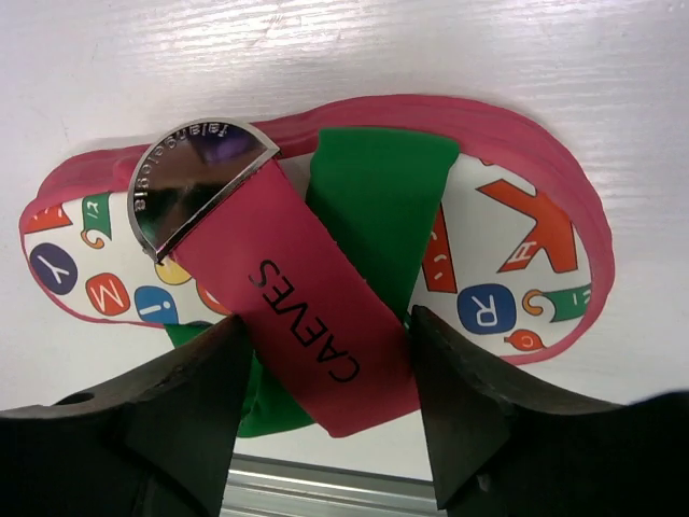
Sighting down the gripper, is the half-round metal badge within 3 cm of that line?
Nope.
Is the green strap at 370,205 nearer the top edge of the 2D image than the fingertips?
Yep.
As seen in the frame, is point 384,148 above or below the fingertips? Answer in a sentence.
In the frame, point 384,148 is above the fingertips.
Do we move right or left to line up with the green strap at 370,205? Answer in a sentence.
With respect to the fingers, the green strap at 370,205 is located on the right.
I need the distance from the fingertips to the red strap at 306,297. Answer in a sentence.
The distance separating the red strap at 306,297 from the fingertips is 2.5 cm.
